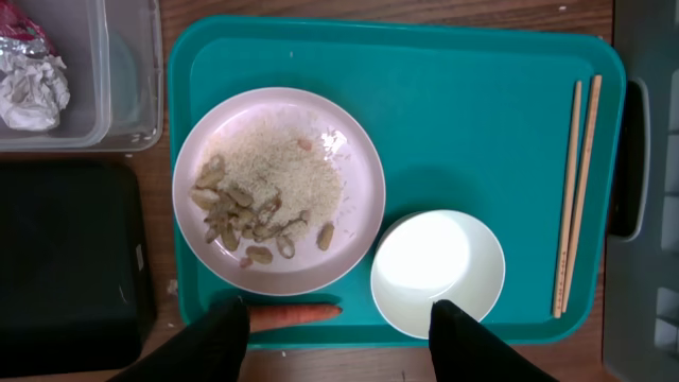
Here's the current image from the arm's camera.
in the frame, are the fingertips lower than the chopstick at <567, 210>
Yes.

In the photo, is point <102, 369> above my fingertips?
No.

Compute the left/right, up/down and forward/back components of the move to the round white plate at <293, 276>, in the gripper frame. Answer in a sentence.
The fingertips will meet the round white plate at <293, 276> after a gripper-frame move of 4.5 cm left, 14.5 cm down and 18.9 cm forward.

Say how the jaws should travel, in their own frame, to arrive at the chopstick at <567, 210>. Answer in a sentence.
Using the gripper's own axes, the move from the fingertips to the chopstick at <567, 210> is 22.7 cm right, 9.6 cm down and 22.9 cm forward.

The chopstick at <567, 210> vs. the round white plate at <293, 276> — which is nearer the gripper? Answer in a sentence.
Comparing the chopstick at <567, 210> with the round white plate at <293, 276>, the fingertips are nearer to the round white plate.

